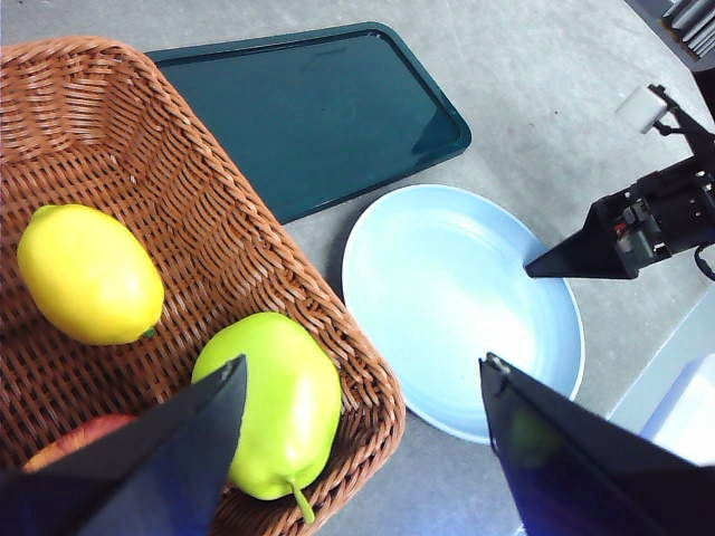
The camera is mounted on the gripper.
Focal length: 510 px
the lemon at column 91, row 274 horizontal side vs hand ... Left.
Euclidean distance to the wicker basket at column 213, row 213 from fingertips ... 19.7cm.
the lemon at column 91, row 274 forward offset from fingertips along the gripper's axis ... 10.4cm.
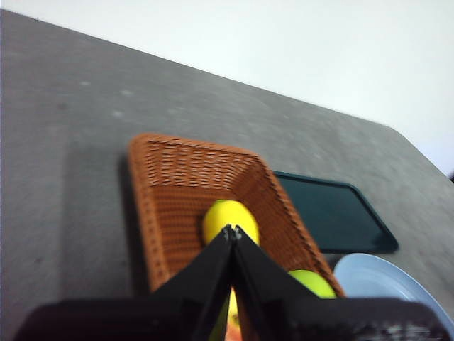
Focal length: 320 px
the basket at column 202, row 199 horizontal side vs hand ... Left.
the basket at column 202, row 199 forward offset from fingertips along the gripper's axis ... 26.7cm.
